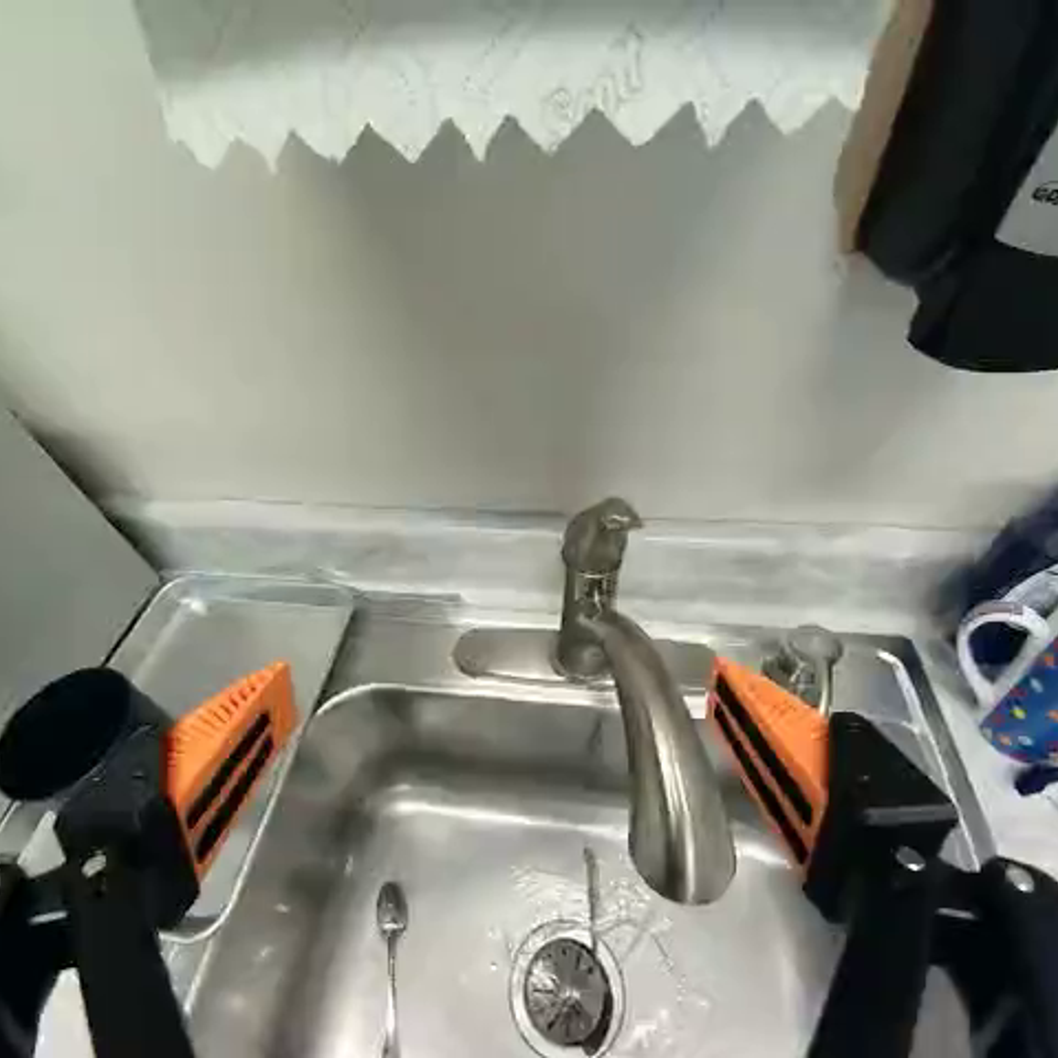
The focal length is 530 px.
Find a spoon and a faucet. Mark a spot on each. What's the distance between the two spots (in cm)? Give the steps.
Spoon: at (391, 931), depth ≈ 55.6 cm
Faucet: at (664, 763), depth ≈ 26.4 cm
Difference in the image plane ≈ 35.6 cm
Depth difference = 55.6 − 26.4 = 29.2 cm
Distance = √(difference in the image plane² + depth difference²) = √(35.6² + 29.2²) = 46.0 cm
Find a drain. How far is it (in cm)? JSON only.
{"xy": [565, 995], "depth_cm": 52.0}
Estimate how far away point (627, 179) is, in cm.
31.1
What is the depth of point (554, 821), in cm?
61.0
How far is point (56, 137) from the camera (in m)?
0.334
